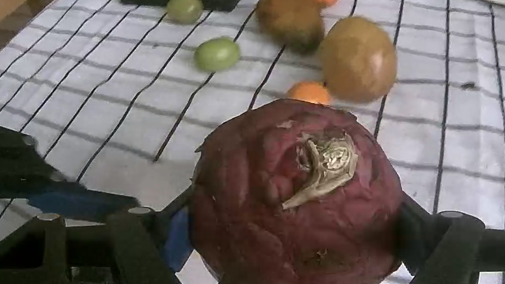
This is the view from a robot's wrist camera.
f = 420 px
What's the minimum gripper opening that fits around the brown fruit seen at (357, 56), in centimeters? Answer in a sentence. Width-wise, the brown fruit seen at (357, 56) comes in at 5.2 cm.
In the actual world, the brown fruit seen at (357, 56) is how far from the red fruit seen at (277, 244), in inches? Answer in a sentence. As the crow flies, the brown fruit seen at (357, 56) to the red fruit seen at (277, 244) is 7.6 in.
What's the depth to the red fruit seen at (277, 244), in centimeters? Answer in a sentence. The estimated depth of the red fruit seen at (277, 244) from the camera is 9.8 cm.
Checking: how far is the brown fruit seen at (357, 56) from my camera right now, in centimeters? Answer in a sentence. The camera sees the brown fruit seen at (357, 56) at a depth of 27.6 cm.
